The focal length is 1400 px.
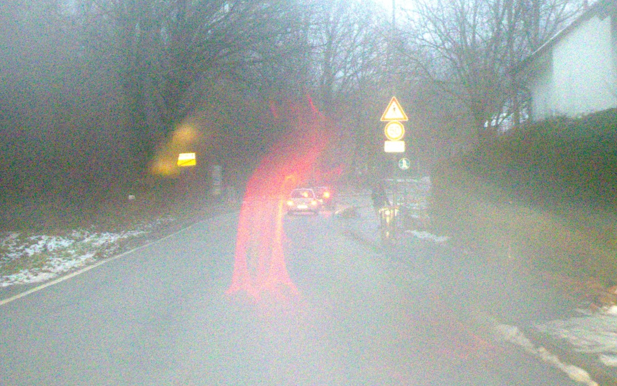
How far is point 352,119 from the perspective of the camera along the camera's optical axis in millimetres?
43084

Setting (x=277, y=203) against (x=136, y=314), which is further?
(x=277, y=203)

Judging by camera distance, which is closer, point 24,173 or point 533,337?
point 533,337

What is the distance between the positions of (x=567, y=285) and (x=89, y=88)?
88.2ft

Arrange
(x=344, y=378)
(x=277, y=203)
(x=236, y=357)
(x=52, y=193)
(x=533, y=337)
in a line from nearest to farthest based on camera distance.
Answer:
(x=344, y=378) → (x=236, y=357) → (x=533, y=337) → (x=52, y=193) → (x=277, y=203)

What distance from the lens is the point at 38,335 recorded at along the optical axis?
1496 centimetres

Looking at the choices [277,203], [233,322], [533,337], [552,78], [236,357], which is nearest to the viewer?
[236,357]

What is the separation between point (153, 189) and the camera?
63.9 meters

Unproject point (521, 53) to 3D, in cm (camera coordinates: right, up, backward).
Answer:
(715, 465, -4712)

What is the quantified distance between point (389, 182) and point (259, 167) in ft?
83.5

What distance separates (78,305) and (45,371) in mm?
6540

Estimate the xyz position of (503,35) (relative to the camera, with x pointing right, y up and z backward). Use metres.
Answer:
(6.66, 5.33, -47.86)

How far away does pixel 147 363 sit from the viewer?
12438mm

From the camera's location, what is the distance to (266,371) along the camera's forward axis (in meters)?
11.8

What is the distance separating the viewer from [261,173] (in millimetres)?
67826

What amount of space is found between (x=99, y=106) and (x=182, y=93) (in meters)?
17.6

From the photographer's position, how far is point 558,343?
510 inches

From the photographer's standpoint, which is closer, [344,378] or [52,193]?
[344,378]

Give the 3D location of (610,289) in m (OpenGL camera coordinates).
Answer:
(3.70, -1.17, -17.12)

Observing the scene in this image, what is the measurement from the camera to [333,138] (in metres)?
43.1

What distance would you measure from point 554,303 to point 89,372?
22.6ft

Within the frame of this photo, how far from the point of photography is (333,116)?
4300 centimetres

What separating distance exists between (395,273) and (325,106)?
5500mm
